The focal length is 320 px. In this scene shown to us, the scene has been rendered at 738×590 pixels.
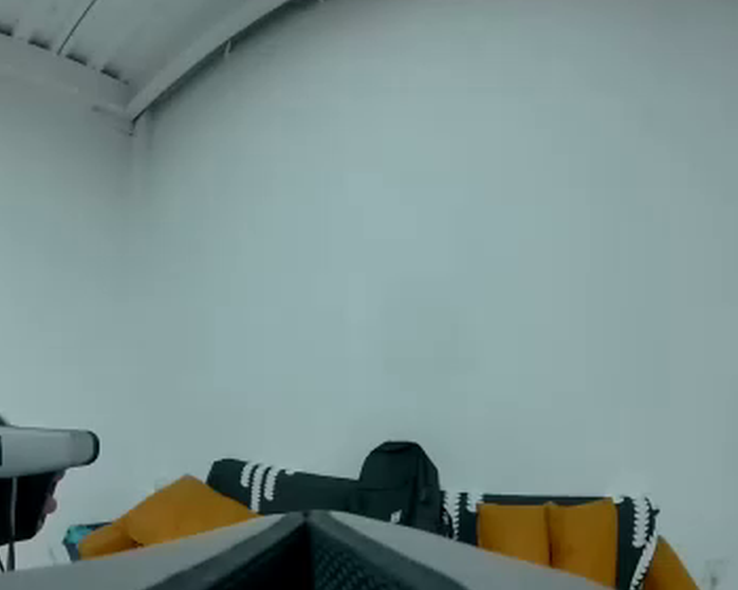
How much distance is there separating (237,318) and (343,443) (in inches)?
24.56

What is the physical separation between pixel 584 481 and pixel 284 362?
3.281 feet

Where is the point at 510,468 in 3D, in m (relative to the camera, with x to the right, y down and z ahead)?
(0.409, 0.466, 0.790)

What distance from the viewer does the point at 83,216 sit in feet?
4.002

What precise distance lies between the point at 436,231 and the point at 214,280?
2.941ft

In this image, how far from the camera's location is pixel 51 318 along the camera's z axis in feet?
3.313

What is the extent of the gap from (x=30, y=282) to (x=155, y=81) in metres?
1.230

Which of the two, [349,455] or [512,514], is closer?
[512,514]

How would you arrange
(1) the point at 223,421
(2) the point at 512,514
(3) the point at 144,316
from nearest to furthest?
(2) the point at 512,514 < (1) the point at 223,421 < (3) the point at 144,316

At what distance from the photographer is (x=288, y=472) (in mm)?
998

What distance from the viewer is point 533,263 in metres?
0.842

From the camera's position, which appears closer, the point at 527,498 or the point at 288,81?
the point at 527,498

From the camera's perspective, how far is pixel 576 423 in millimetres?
748

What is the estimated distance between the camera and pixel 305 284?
1082 mm

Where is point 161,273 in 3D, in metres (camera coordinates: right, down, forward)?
(-1.017, -0.131, 1.389)

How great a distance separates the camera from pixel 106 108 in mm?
1354

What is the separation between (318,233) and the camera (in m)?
1.088

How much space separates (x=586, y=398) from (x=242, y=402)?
114.4 centimetres

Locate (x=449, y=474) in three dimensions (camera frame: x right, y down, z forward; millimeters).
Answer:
(249, 515, 844)

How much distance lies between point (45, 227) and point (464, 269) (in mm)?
1752

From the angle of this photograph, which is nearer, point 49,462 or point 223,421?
point 49,462

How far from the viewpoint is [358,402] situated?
3.178ft

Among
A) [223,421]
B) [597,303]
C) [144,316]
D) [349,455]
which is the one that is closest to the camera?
[597,303]
